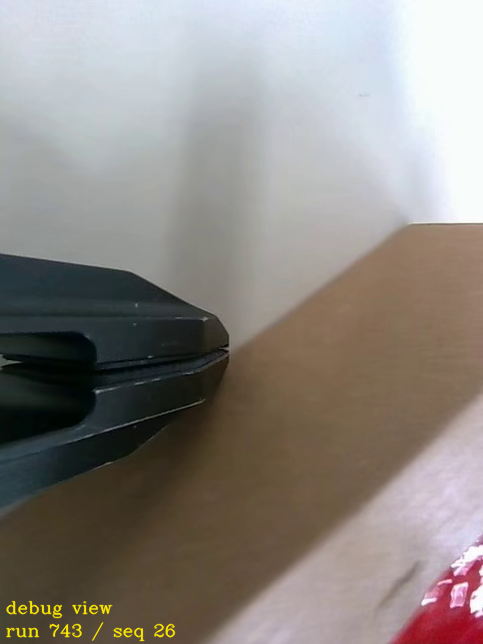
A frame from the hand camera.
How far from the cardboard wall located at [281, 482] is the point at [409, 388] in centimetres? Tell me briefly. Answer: Estimated: 2.7 cm.
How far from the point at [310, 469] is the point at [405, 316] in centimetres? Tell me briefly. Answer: Best guess: 4.1 cm.
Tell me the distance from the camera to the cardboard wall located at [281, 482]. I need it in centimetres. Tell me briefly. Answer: Depth: 6.2 cm.
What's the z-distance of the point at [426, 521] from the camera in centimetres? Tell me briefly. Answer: The depth is 6.2 cm.
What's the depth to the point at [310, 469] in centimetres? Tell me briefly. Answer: 6.2 cm from the camera.
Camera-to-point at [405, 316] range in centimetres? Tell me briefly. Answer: Maybe 8.4 cm.
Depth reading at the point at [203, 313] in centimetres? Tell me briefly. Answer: The point at [203, 313] sits about 7.3 cm away.
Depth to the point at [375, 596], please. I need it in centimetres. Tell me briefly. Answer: Its depth is about 6.0 cm.
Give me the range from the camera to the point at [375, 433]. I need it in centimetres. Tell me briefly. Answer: 6.3 cm.
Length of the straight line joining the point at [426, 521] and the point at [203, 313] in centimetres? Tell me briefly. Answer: approx 5.0 cm
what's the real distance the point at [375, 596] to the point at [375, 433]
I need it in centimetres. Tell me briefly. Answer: Just about 2.5 cm.
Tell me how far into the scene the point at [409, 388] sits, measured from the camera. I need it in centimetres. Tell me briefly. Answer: The point at [409, 388] sits about 6.7 cm away.
